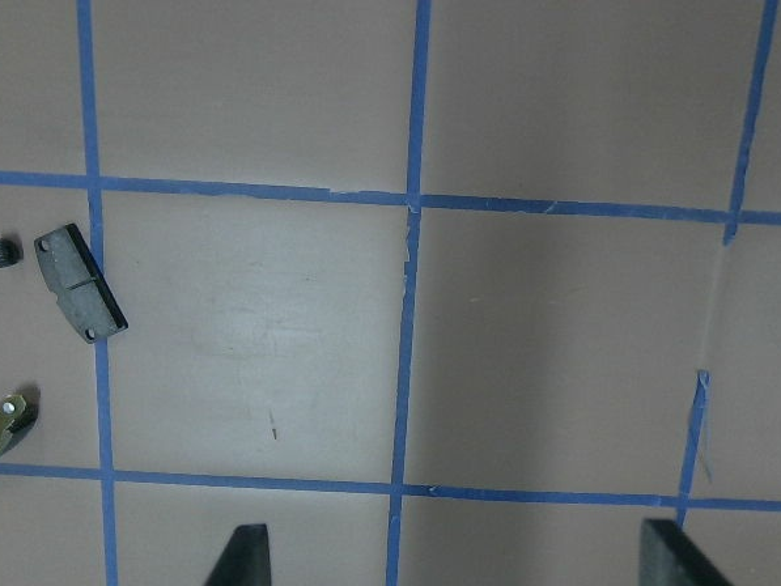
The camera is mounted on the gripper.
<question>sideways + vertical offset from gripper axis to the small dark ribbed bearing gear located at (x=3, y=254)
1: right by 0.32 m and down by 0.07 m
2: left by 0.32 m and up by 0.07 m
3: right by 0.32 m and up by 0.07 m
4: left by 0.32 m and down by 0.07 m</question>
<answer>2</answer>
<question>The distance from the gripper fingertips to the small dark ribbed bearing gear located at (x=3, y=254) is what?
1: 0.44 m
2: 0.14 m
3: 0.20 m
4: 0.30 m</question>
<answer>1</answer>
